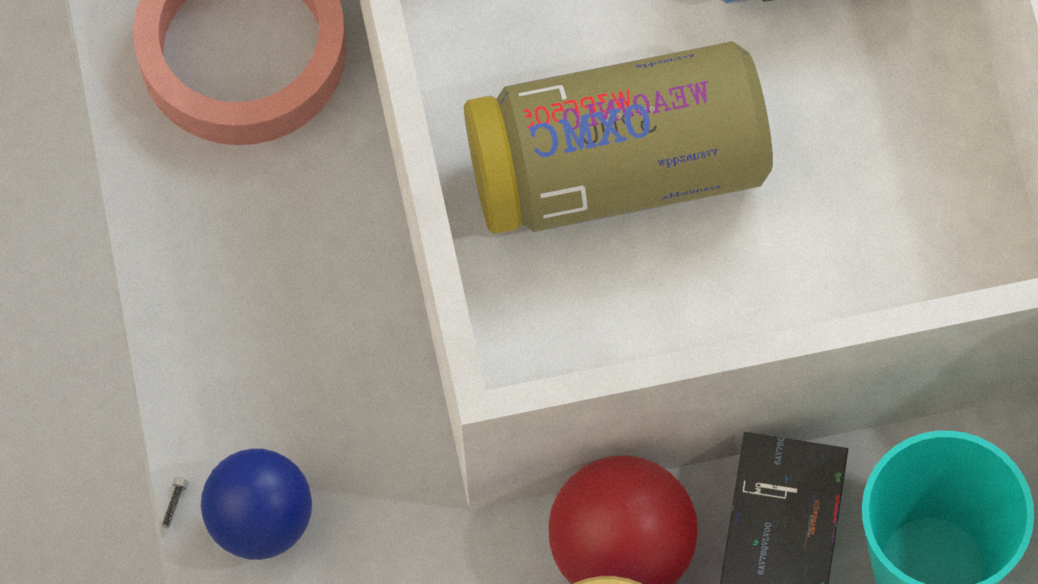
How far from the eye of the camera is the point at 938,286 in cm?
178.4

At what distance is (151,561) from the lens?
239.7 cm

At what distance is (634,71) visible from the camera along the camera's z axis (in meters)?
1.76

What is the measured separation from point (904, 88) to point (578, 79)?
0.548 feet

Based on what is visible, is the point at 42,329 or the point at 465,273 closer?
the point at 465,273

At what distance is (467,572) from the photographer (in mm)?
1742

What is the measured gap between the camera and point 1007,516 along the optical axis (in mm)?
1689

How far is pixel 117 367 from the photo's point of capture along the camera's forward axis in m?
2.44

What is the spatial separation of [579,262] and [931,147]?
0.18 meters

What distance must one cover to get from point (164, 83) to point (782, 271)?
30.3cm

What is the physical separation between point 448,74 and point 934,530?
1.043ft

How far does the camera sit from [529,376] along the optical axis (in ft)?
5.81

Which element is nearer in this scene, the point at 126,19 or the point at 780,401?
the point at 780,401

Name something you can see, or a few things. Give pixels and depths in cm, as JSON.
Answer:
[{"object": "jar", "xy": [619, 139], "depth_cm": 174.1}, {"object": "ball", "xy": [256, 504], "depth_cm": 170.3}]

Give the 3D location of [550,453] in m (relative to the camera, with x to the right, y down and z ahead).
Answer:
(0.014, 0.072, 1.701)

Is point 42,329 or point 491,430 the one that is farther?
point 42,329

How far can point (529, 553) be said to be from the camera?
174.4 centimetres

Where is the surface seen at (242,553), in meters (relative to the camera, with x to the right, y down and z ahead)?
(-0.124, 0.117, 1.717)
